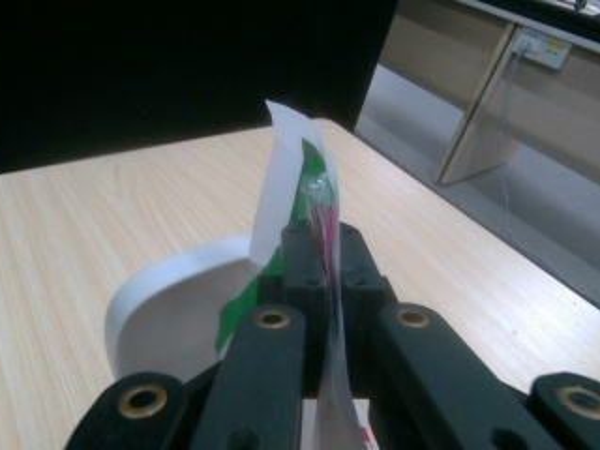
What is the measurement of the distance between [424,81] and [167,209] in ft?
5.426

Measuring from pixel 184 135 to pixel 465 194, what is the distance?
1.462 metres

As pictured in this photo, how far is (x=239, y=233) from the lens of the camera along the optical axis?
1.342 ft

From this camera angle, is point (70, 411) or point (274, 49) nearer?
point (70, 411)

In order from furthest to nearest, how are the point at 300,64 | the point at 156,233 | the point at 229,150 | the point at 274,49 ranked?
the point at 300,64, the point at 274,49, the point at 229,150, the point at 156,233

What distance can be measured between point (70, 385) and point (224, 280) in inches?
8.06

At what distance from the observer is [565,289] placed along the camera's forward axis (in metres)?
0.448

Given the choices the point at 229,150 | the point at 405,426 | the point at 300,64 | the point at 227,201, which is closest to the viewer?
the point at 405,426

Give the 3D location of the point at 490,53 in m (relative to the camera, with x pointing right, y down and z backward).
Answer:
(0.707, -0.640, -1.549)

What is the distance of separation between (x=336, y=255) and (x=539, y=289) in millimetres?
429

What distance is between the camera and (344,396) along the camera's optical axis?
0.252ft

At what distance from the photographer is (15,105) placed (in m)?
0.630

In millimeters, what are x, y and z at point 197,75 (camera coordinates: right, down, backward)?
(-210, -306, -827)

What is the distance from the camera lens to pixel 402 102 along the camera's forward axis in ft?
8.434

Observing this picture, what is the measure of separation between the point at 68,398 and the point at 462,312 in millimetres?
331

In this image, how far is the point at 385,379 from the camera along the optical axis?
6.9 centimetres

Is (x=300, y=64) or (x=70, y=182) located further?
(x=300, y=64)

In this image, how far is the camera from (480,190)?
6.512 feet

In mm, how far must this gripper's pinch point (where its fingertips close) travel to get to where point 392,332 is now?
49

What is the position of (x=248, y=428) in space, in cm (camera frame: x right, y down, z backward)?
(-0.6, 2.4, -4.8)

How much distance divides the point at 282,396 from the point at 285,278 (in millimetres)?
32

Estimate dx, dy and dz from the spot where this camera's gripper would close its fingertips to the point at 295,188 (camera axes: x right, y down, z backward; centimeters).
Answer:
(-0.4, -1.7, -0.7)

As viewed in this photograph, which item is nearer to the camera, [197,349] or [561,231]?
[197,349]

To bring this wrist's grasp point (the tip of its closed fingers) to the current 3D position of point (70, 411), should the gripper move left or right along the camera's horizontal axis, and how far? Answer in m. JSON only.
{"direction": "left", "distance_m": 0.149}

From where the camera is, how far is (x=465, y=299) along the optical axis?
1.328 feet

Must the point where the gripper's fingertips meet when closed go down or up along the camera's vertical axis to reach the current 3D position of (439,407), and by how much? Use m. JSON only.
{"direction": "down", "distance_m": 0.016}

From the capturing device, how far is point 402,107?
8.253ft
